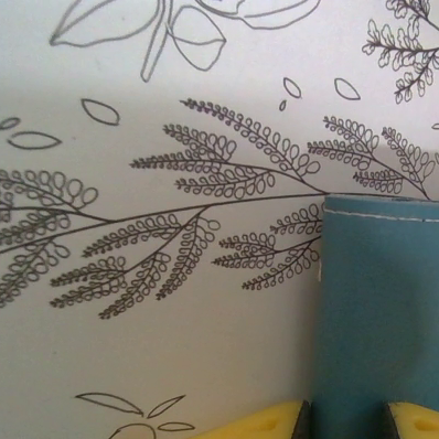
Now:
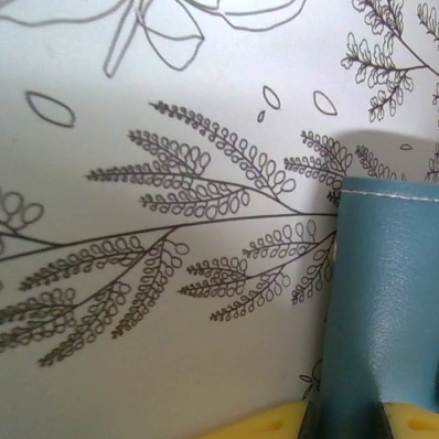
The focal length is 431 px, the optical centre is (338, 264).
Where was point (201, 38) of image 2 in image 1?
[223, 40]
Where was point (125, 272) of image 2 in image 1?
[165, 245]
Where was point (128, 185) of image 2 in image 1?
[165, 171]
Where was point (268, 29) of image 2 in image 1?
[286, 25]
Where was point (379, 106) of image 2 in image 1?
[406, 88]
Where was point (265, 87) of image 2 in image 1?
[285, 79]
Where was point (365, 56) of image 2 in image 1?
[388, 41]
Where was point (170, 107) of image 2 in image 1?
[198, 103]
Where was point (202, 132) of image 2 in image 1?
[228, 123]
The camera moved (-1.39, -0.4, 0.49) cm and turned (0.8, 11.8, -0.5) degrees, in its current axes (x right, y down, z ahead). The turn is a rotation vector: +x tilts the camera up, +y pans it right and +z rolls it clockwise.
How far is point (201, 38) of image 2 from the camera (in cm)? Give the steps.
Same point in image 1: (223, 40)
Lens distortion: small
Without the rotation = (223, 40) rotated by (-0.8, -11.8, 0.5) degrees = (124, 28)
Shift in x = 124 - 201 = -77 px
Pixels from centre = 124 - 338 = -214 px
Depth = (focal length * move right - pixels from centre * move ahead) / shift = (431 * (-1.39) - (-214) * 0.49) / (-77) = (-599.09 - (-104.86)) / (-77) = -494.23 / (-77) = 6.4 cm
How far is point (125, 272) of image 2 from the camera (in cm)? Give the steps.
Same point in image 1: (165, 245)
Lens distortion: small
Without the rotation = (165, 245) rotated by (-0.8, -11.8, 0.5) degrees = (51, 247)
Shift in x = 51 - 125 = -74 px
Pixels from centre = 51 - 338 = -287 px
Depth = (focal length * move right - pixels from centre * move ahead) / shift = (431 * (-1.39) - (-287) * 0.49) / (-74) = (-599.09 - (-140.63)) / (-74) = -458.46 / (-74) = 6.2 cm
